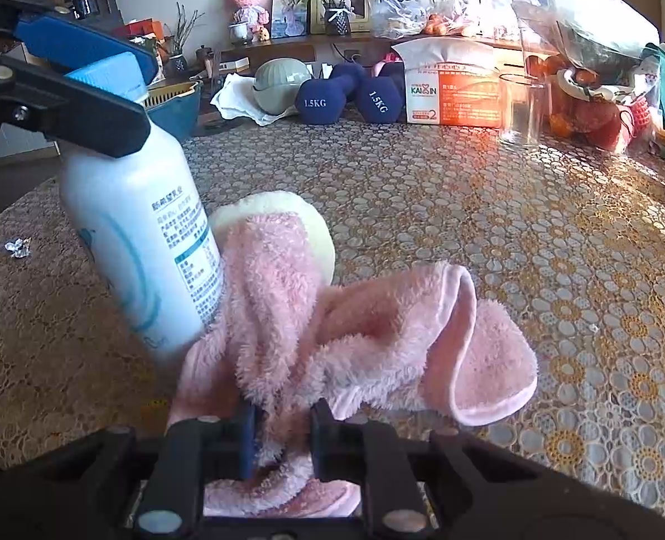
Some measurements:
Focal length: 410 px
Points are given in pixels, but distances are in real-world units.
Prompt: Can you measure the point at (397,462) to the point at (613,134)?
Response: 494 mm.

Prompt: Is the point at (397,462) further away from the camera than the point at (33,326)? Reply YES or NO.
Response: NO.

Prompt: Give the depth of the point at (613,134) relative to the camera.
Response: 389 mm.

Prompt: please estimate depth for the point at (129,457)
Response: 71 mm.

